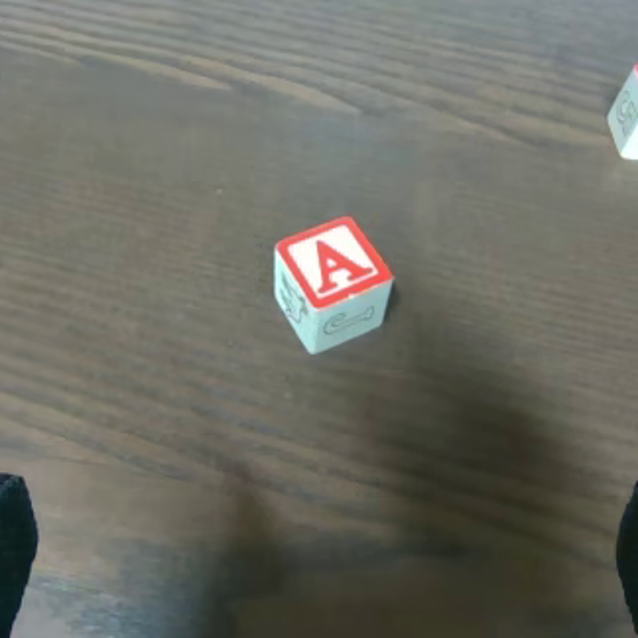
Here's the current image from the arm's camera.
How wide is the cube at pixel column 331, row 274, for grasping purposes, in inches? 1.5 inches
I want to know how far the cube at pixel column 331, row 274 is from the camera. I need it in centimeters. 20.6 centimeters
